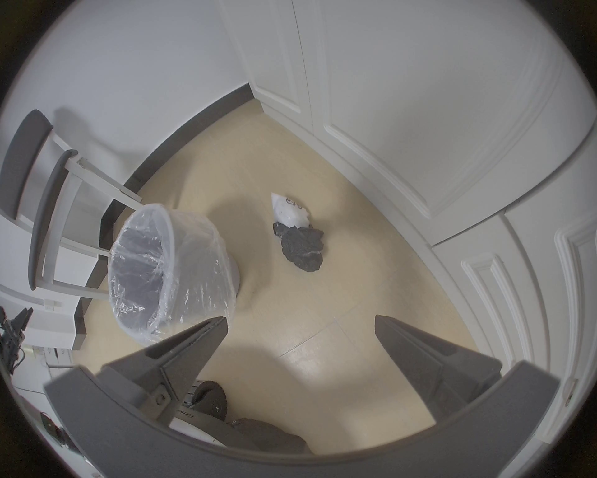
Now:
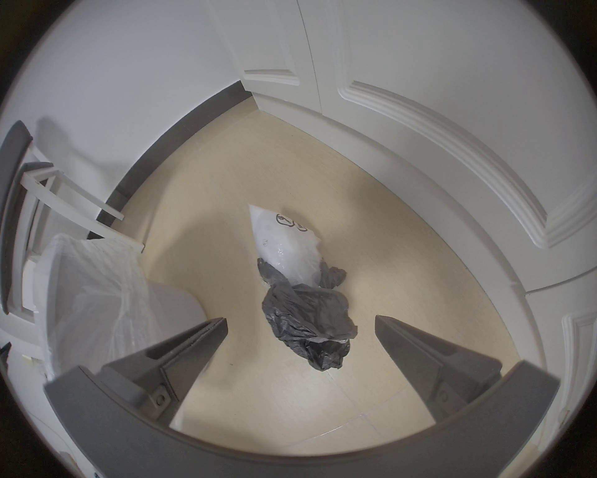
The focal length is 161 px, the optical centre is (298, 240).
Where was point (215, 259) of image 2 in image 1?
[241, 227]
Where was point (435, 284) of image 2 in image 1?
[377, 242]
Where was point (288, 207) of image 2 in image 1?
[290, 194]
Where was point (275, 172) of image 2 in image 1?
[281, 170]
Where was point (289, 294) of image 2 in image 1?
[296, 231]
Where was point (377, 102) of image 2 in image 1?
[344, 139]
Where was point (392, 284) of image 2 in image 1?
[350, 240]
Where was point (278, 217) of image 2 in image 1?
[287, 199]
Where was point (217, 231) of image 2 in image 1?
[240, 209]
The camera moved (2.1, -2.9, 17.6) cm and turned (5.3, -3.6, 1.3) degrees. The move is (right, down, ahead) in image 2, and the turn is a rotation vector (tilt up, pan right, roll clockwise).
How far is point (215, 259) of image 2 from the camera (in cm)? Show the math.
Same point in image 1: (241, 227)
Lens distortion: too large to triangulate
Depth ≈ 28.6 cm
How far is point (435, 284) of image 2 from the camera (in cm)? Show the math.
Same point in image 1: (377, 242)
Lens distortion: too large to triangulate
Depth ≈ 18.6 cm
